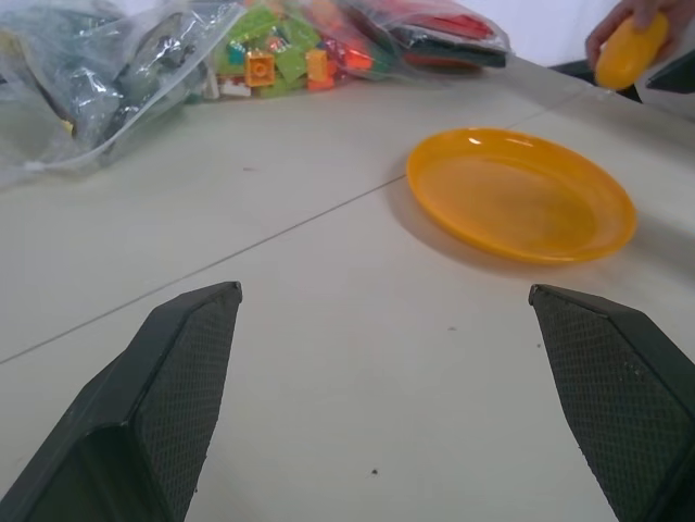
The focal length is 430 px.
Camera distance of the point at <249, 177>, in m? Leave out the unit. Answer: 0.387
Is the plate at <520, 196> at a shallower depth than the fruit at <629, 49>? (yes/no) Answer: yes
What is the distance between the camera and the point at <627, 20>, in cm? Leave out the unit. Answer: 51.3
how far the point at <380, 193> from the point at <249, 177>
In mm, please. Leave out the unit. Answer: 119
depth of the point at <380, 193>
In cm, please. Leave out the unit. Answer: 38.2
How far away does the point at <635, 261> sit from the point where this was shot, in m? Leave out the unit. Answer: 0.338
